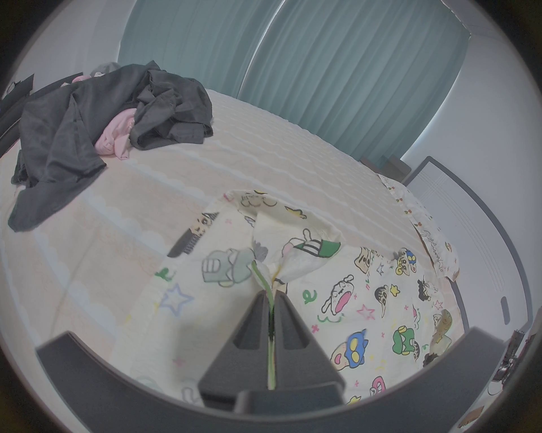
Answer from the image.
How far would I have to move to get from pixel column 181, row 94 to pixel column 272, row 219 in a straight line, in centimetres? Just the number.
30.9
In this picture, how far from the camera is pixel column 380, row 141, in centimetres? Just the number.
111.6
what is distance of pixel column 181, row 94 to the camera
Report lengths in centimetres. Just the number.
20.8
